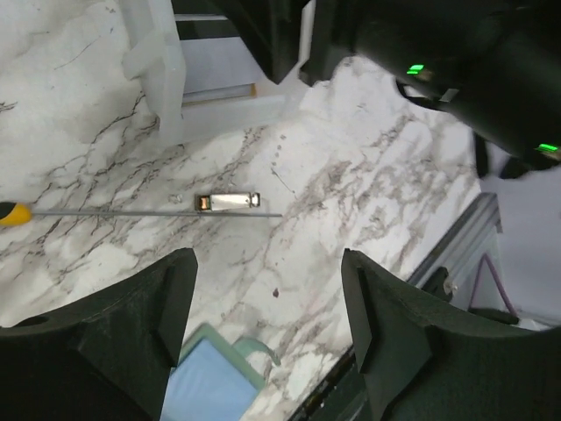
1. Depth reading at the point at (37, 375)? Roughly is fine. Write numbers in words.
fifty-four millimetres
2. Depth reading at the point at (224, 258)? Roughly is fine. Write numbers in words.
three hundred eight millimetres
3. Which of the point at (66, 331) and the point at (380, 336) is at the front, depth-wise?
the point at (66, 331)
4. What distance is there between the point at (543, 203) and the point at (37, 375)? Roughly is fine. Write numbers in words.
seven hundred thirty-three millimetres
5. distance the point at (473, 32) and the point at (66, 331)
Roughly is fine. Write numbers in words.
one hundred forty-nine millimetres
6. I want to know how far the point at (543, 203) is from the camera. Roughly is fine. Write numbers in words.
five hundred ninety-four millimetres
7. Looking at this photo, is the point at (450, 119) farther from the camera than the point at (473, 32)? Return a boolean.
true
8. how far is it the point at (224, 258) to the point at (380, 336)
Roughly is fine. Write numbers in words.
two hundred twenty-eight millimetres
